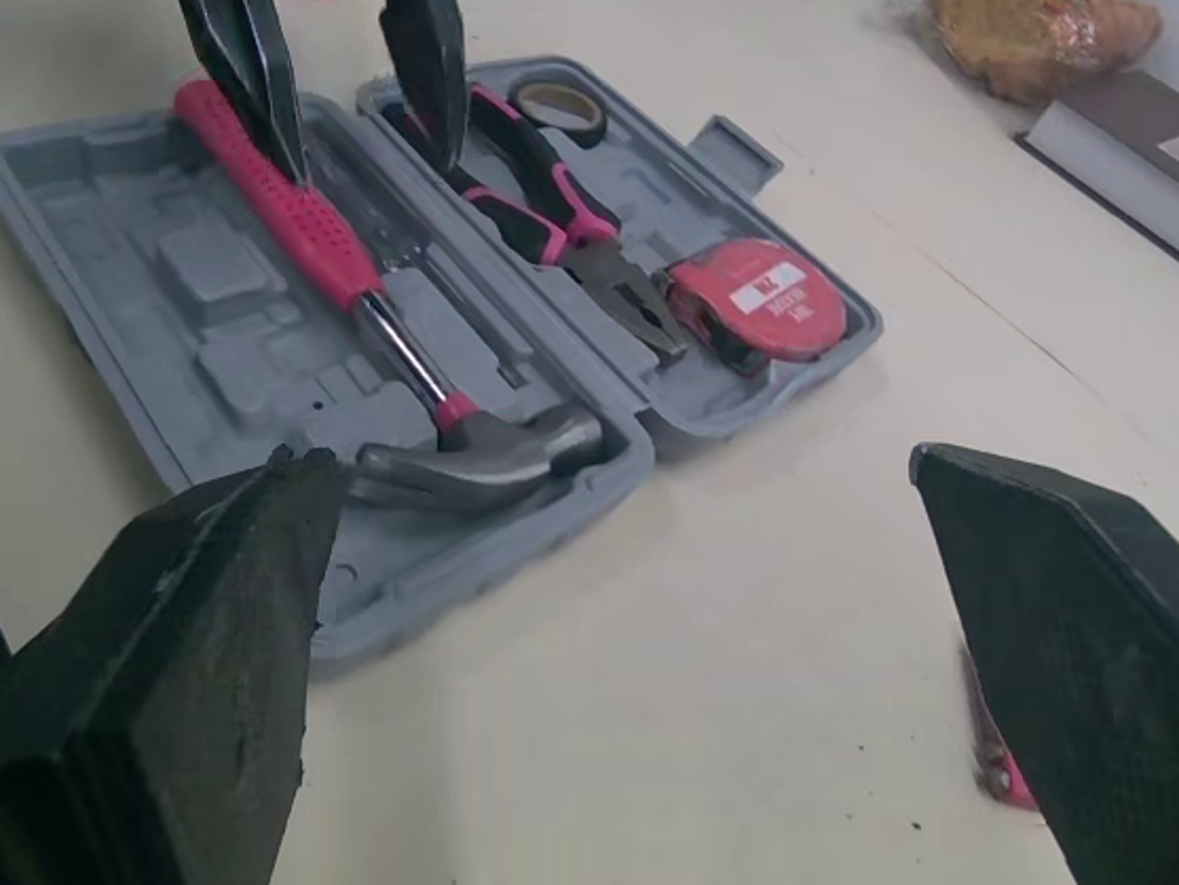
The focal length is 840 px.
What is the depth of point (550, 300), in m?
0.284
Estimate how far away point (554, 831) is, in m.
0.195
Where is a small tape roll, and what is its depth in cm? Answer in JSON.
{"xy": [556, 98], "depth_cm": 39.2}
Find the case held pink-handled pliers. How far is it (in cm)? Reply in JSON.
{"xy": [575, 227], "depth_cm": 31.3}
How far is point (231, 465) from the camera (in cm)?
21.7
